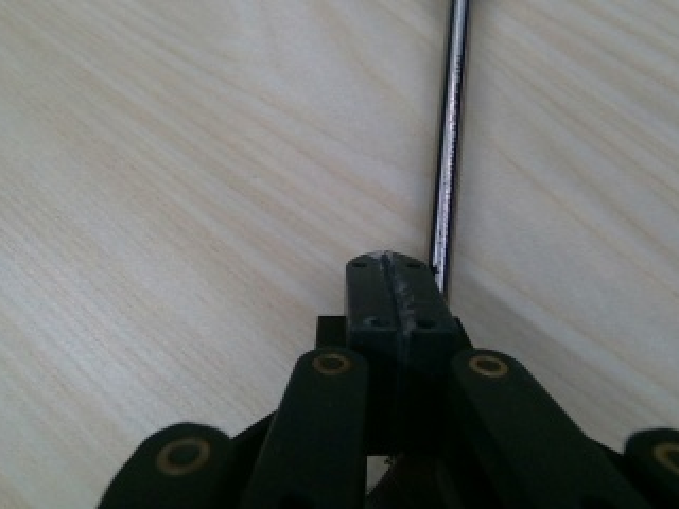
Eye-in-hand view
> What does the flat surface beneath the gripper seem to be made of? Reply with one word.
Wood
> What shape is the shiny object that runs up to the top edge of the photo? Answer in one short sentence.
It is long, thin and straight, like a rod.
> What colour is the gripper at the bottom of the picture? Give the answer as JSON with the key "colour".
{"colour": "black"}
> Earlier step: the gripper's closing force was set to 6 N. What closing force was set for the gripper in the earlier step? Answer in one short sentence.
The closing force was set to 6 N.
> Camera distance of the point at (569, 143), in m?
0.123 m
